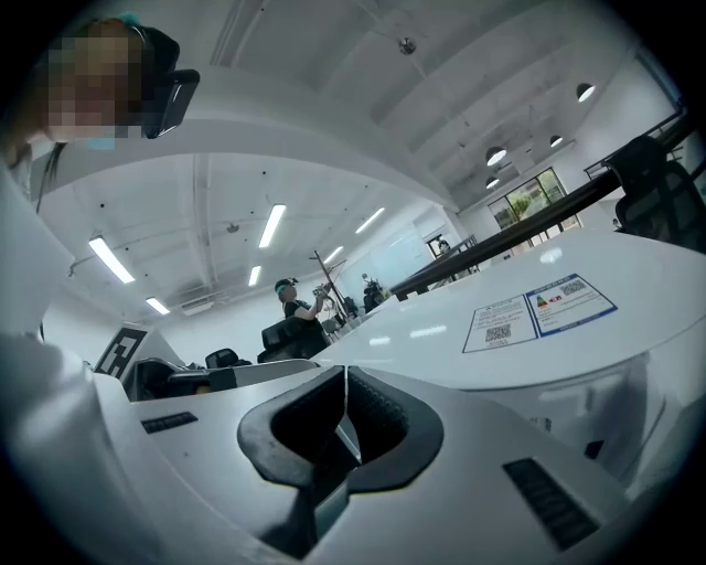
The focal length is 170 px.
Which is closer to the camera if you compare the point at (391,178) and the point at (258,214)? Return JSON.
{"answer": "point at (391,178)"}
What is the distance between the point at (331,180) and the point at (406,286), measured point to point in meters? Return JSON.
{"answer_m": 3.38}
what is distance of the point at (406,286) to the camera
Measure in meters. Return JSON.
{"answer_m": 0.94}
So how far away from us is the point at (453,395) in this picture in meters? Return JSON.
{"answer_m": 0.06}
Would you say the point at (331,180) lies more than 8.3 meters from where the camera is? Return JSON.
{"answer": false}
